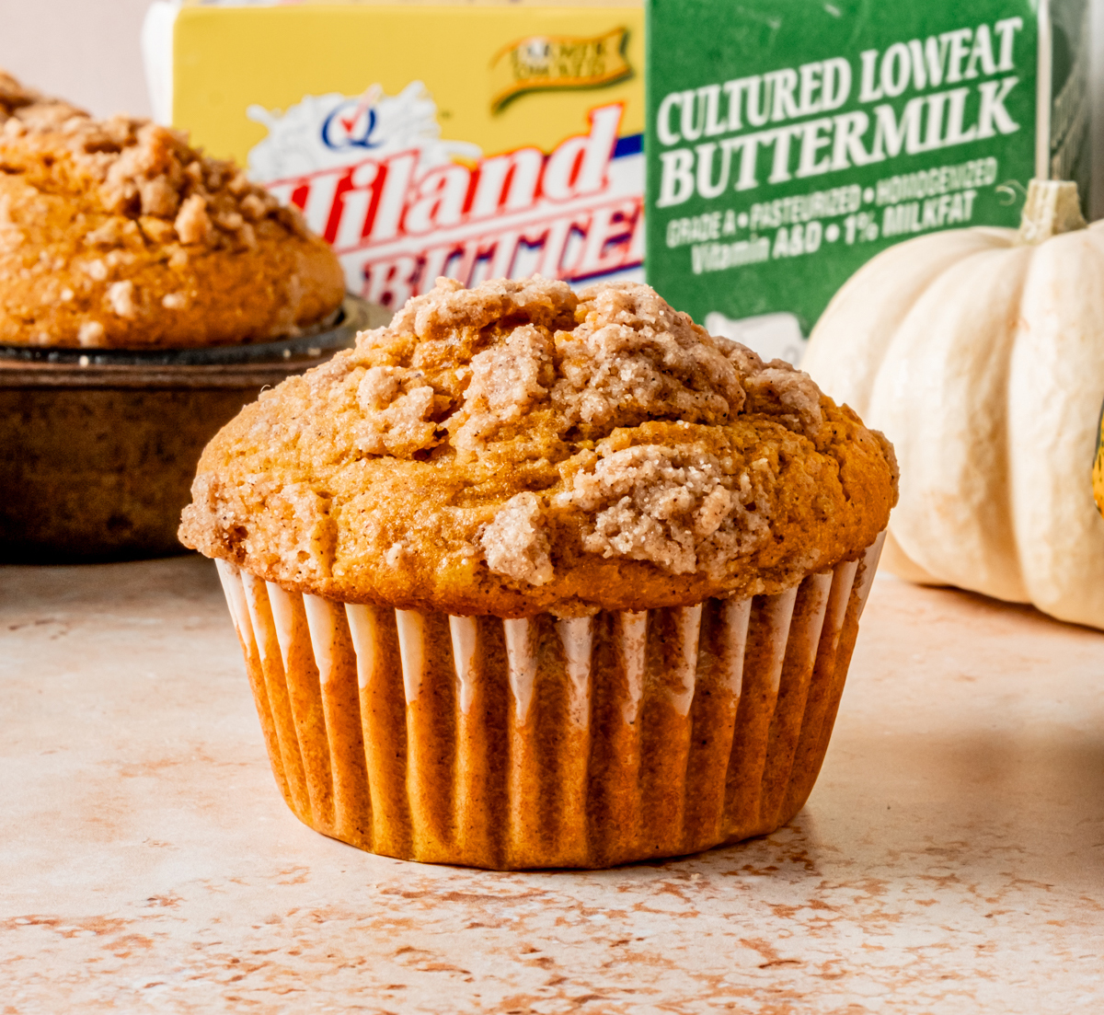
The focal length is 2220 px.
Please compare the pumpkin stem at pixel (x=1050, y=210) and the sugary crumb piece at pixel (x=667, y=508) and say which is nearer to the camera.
The sugary crumb piece, it seems.
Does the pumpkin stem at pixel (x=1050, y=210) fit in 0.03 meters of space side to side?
yes
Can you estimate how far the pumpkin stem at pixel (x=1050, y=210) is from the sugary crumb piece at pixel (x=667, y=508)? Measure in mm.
152 millimeters or so.
